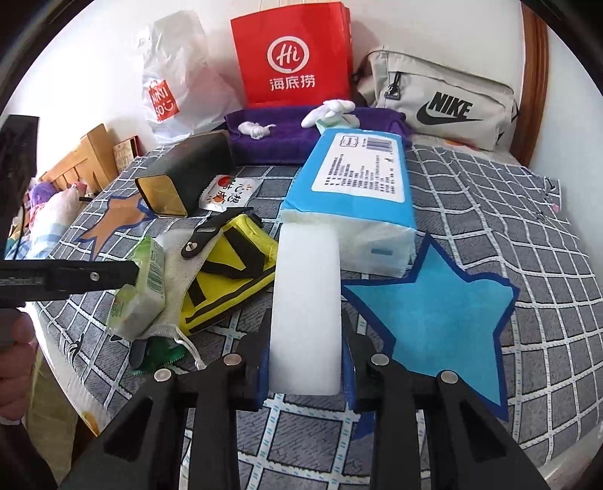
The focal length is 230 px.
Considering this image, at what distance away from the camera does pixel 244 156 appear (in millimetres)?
297

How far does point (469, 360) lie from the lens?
11.3 centimetres

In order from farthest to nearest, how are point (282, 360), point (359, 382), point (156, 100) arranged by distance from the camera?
point (156, 100) > point (282, 360) > point (359, 382)

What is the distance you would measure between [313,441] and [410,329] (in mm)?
93

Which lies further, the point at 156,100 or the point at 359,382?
the point at 156,100

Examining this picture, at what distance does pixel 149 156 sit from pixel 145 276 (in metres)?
0.46

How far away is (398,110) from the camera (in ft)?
1.17

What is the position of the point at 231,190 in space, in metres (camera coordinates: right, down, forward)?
(-0.087, -0.077, 0.254)

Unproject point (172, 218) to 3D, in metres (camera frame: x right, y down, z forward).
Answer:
(-0.164, -0.047, 0.248)

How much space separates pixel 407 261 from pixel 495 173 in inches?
12.31

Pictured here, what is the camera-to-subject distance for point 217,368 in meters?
0.07

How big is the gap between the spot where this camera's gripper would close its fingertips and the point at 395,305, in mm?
65

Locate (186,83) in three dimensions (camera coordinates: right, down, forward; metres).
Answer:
(-0.239, -0.347, 0.322)

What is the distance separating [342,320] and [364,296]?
5.6 centimetres

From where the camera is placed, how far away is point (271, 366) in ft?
0.29

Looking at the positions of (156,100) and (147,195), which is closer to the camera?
(147,195)

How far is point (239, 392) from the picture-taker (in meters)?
0.07

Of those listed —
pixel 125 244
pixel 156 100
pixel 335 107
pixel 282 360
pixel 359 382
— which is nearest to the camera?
pixel 359 382

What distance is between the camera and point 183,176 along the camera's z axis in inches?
8.63

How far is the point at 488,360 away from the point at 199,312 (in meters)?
0.20

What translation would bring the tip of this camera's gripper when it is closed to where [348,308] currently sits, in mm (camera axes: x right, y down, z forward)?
(27, -1, 23)

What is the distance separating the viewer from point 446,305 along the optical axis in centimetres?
14.3

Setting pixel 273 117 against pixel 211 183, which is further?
pixel 273 117

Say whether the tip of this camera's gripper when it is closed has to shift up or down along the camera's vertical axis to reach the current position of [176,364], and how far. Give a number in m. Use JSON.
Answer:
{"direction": "down", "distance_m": 0.041}

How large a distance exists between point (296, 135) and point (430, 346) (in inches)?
14.46

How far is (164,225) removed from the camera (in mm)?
240

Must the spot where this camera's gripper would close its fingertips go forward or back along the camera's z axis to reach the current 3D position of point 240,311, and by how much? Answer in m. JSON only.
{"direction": "forward", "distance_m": 0.030}
